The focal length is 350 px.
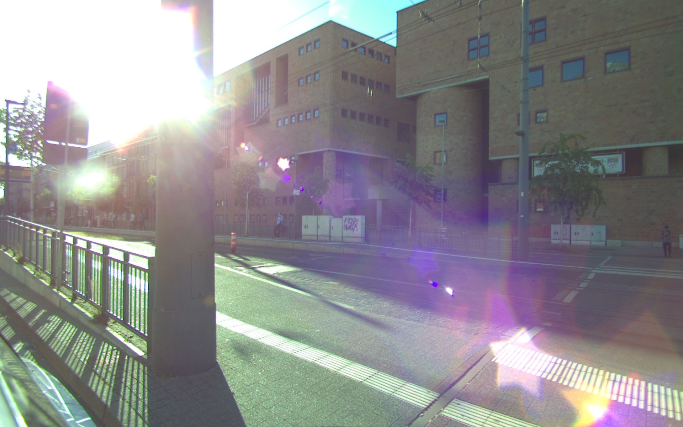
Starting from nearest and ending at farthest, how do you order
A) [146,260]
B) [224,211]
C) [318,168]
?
[146,260]
[318,168]
[224,211]

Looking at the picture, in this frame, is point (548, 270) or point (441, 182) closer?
point (548, 270)

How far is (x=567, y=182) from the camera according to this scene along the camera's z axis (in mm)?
20583

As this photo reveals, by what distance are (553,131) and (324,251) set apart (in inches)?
828

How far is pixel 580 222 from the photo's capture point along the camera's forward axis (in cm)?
2040

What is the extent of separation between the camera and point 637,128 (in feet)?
76.4

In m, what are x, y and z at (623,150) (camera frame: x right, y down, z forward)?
(19.55, -4.09, 24.15)

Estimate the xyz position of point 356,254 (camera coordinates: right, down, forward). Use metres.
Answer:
(0.84, 1.69, 14.46)

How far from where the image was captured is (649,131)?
2292cm

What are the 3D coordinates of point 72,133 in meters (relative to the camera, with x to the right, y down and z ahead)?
(-4.23, -1.22, 5.69)

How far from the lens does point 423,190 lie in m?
27.1

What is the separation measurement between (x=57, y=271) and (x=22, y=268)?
324 centimetres

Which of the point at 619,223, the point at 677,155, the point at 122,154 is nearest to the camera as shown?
the point at 619,223

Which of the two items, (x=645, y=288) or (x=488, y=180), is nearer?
(x=645, y=288)

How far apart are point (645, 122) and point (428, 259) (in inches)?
822

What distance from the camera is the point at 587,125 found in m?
24.9

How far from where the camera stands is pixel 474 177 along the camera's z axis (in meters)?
31.2

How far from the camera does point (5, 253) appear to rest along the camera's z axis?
32.5 ft

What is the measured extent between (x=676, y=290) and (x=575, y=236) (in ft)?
63.6

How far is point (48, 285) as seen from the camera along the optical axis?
6.30 m

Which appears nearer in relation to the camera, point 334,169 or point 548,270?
point 548,270

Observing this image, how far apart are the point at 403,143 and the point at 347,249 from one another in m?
29.9

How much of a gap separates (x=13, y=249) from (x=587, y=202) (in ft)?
82.9
